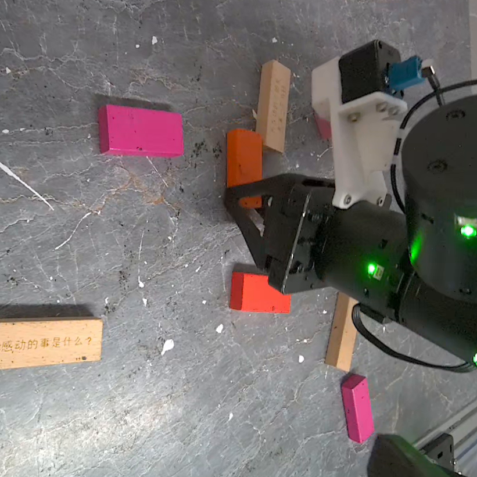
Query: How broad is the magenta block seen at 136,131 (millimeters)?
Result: around 30 mm
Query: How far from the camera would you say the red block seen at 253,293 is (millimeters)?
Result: around 327 mm
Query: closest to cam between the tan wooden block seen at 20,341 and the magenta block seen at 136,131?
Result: the tan wooden block
